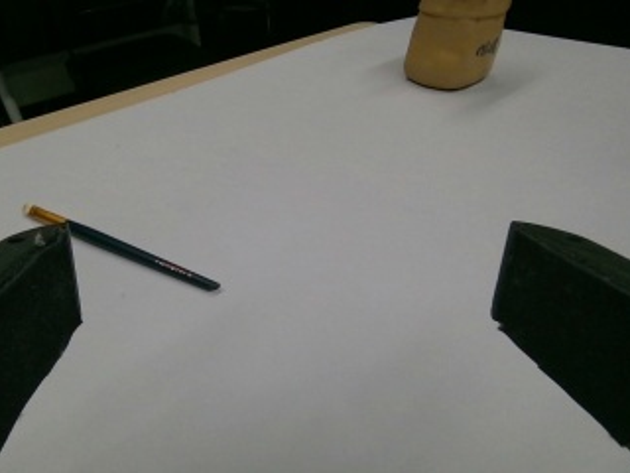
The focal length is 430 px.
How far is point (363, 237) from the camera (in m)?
0.24
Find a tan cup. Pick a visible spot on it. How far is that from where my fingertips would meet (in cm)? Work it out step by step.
Where the fingertips would meet: pixel (292, 265), depth ~ 11.4 cm
Tan cup: pixel (457, 30), depth ~ 35.4 cm
Forward = object depth - fingertip depth = 35.4 - 11.4 = 24.0 cm
Right of the fingertips ~ 15.9 cm
Down from the fingertips ~ -17.9 cm
Total distance = sqrt(forward**2 + right**2 + down**2) = sqrt(24.0**2 + 15.9**2 + (-17.9)**2) = 33.9 cm
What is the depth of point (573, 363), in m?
0.06
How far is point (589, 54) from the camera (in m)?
0.44
